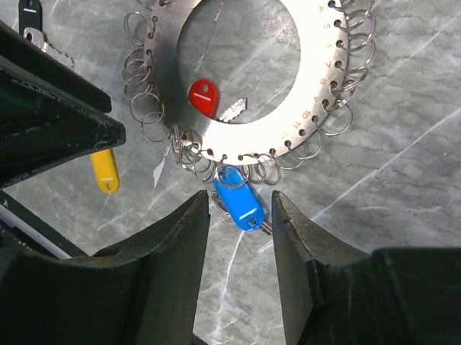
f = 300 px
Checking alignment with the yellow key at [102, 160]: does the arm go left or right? left
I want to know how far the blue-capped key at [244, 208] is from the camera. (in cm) 20.6
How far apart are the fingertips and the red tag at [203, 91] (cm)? 9.0
